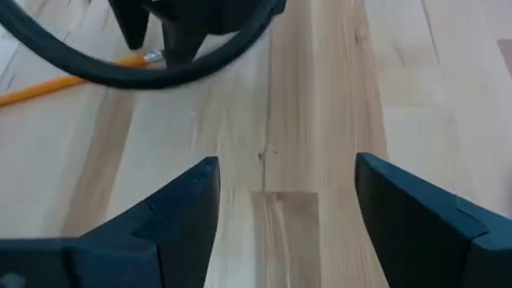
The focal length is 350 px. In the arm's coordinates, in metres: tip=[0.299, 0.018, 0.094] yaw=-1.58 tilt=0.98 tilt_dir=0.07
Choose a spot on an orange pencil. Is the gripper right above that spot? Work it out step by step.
Orange pencil: at (52, 85)
Spot straight below the gripper: (294, 252)
Gap right in the image ≈ -0.182 m
Gap up in the image ≈ 0.128 m
Image right, in the arm's axes = (cos(yaw), sin(yaw)) = (cos(-1.58), sin(-1.58)) = (-0.009, -1.000)
Image up, in the arm's axes = (-sin(yaw), cos(yaw)) = (1.000, -0.009)
Move = gap right * image right + gap up * image up = -0.182 * (-0.009, -1.000) + 0.128 * (1.000, -0.009) = (0.130, 0.181) m
Goal = tip + move = (0.299, 0.018) + (0.130, 0.181) = (0.429, 0.199) m
Length of the move = sqrt(0.130^2 + 0.181^2) = 0.223 m
Lined up (within 0.02 m)? 0.223 >= 0.02, so no
